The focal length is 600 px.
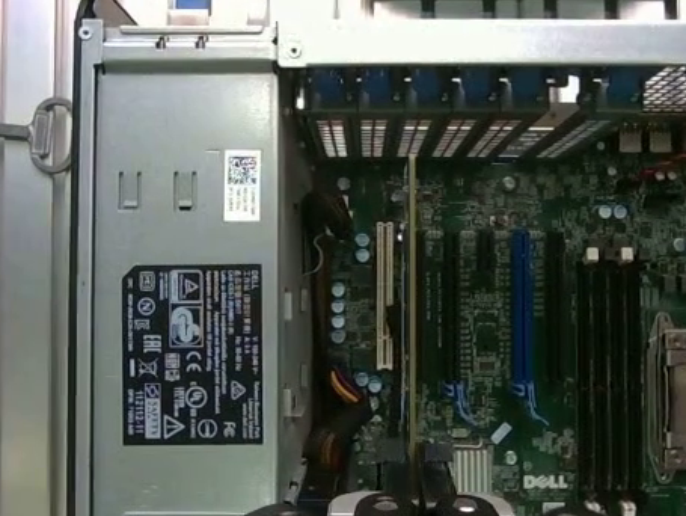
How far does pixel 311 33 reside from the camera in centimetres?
21.1

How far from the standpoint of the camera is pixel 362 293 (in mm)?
357

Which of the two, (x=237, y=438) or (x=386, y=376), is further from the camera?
(x=386, y=376)

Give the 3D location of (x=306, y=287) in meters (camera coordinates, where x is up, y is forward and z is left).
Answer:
(-0.016, 0.321, 0.019)

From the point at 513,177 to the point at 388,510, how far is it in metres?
0.28

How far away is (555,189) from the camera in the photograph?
35.5 centimetres

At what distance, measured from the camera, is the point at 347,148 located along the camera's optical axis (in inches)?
12.82

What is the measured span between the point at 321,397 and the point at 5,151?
0.839 feet

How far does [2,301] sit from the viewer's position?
0.38 m

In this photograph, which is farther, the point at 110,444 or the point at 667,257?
the point at 667,257

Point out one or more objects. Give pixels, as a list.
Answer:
- ram [410,311]

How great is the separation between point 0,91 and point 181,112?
24.2cm

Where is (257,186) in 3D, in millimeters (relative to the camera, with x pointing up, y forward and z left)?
(26, 216, 31)

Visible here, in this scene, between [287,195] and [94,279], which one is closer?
[94,279]

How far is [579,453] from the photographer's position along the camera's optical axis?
346mm

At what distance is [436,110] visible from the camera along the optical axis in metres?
0.25

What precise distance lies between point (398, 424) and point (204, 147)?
0.689 feet

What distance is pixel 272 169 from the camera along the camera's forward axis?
216 mm
